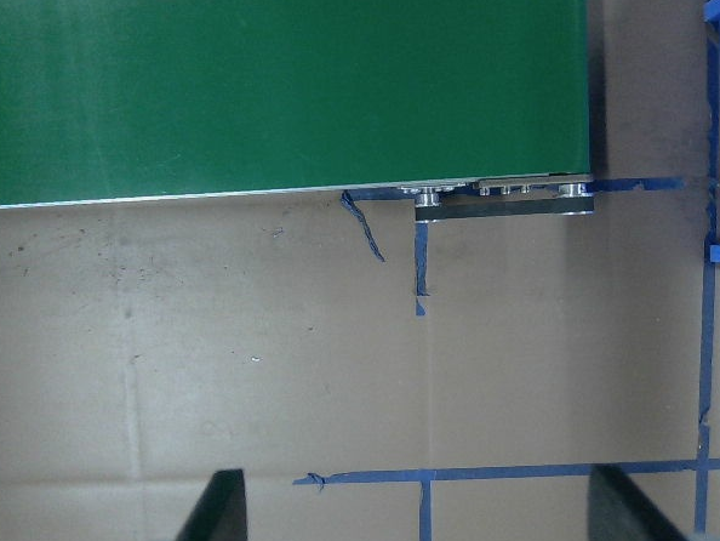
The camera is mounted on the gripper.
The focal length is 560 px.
(1) How far is point (407, 106) from me, looking through this camera, in cm? Format: JSON
Solution: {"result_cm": 38.5}
(2) Would point (76, 102) be more than 20 centimeters from the camera in this shot? Format: JSON
Solution: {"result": true}
(3) Looking at this photo, what's the depth of point (110, 478), in cm? Format: JSON
Solution: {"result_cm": 48.6}
(4) How far does point (439, 121) lie from the point of view of this shot, in cm? Format: JSON
Solution: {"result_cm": 38.5}
(5) Work out how far point (689, 45) is from the camera's viewpoint. (Unit: cm) Format: JSON
Solution: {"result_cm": 44.3}
(6) point (405, 413) or point (569, 164) nearer to camera
Format: JSON
Solution: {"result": "point (569, 164)"}
